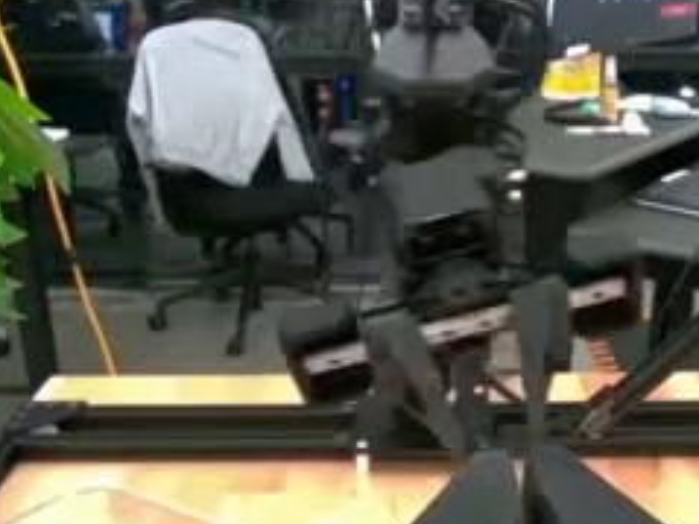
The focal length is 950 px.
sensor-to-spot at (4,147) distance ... 13.9 in
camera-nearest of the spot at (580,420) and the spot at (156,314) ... The spot at (580,420)
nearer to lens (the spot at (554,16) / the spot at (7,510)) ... The spot at (7,510)
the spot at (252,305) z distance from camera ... 128.3 in
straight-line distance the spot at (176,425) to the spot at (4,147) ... 22.8 in
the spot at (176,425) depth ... 35.3 in
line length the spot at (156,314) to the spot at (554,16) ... 90.3 in
